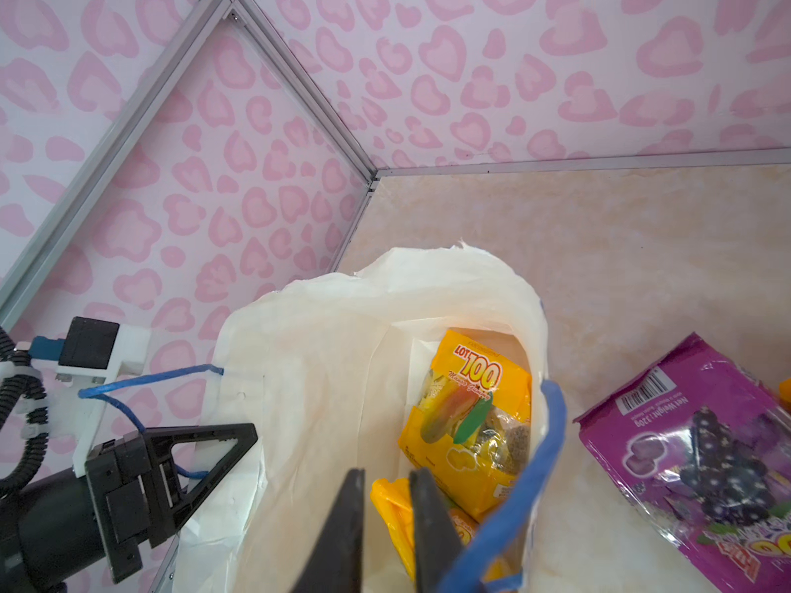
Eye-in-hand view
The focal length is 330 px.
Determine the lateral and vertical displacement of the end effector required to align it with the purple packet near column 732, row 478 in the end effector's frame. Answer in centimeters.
right by 26.2 centimeters and down by 13.7 centimeters
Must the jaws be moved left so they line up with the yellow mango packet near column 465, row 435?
no
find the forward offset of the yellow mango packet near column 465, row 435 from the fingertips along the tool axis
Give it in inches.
7.2 inches
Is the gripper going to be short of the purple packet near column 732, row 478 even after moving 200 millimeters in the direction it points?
no
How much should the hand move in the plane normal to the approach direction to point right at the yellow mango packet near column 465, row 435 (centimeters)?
right by 8.5 centimeters and down by 18.4 centimeters
